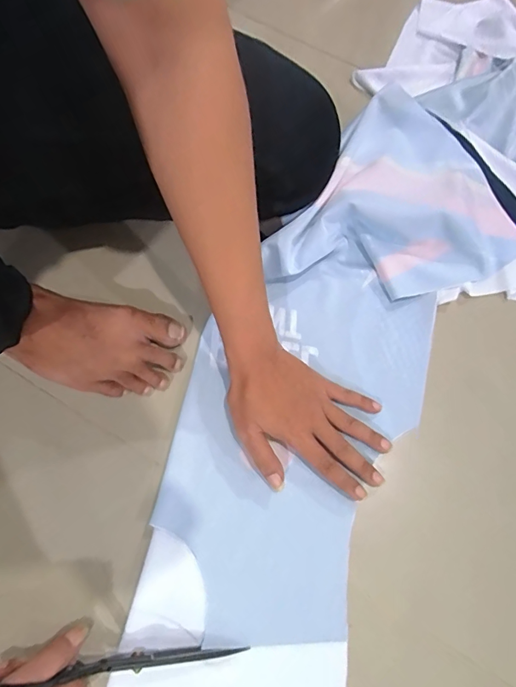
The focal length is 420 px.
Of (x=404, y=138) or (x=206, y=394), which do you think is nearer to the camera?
(x=206, y=394)

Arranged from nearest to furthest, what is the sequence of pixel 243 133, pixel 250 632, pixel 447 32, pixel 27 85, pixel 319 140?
pixel 243 133, pixel 250 632, pixel 319 140, pixel 27 85, pixel 447 32

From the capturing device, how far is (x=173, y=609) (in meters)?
0.404

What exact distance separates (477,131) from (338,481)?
18.74 inches

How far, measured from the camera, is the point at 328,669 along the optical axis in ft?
1.240

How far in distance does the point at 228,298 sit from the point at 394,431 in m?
0.235

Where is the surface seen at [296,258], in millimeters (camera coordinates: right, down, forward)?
(46, -97, 494)

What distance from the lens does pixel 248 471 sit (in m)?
0.445

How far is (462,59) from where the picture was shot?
1.931 feet

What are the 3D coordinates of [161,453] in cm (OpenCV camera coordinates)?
(-10.4, 12.2, 45.9)

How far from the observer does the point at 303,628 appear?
386 millimetres

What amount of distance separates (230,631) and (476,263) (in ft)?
1.595

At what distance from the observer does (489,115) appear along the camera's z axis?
0.557 meters

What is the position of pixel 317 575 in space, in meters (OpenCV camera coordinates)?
(0.060, 0.232, 0.399)

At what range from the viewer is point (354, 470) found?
42.7cm

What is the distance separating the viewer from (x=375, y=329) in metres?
0.495

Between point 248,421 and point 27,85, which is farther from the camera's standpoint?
point 27,85

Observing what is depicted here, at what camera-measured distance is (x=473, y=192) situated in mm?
505

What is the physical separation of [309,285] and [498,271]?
23.1 centimetres

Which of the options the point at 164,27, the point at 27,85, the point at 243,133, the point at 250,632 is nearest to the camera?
the point at 164,27

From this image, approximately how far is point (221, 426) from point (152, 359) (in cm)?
10.7

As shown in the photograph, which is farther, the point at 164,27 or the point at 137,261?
the point at 137,261

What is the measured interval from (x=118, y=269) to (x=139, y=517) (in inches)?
11.47
